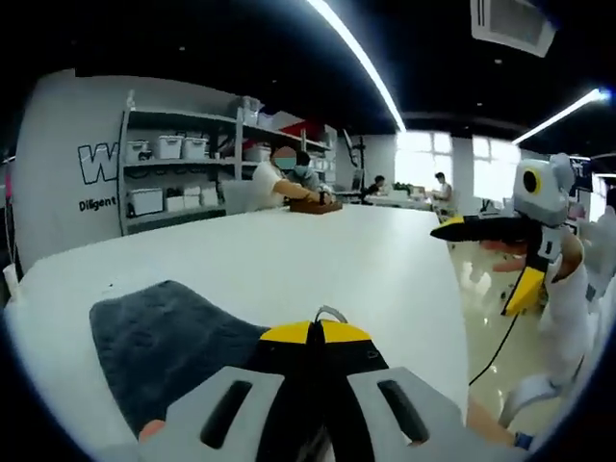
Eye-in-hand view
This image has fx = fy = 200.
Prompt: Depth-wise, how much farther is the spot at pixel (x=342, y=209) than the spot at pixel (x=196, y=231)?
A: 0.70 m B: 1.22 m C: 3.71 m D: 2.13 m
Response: A

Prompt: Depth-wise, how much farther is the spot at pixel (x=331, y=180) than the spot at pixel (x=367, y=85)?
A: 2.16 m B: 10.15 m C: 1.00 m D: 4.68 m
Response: A

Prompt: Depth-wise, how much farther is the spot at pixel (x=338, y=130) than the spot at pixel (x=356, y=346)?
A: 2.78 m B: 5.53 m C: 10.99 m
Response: B

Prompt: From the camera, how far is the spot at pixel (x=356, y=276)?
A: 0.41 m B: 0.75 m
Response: A

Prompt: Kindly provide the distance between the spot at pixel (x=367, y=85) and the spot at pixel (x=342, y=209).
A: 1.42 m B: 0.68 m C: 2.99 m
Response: C

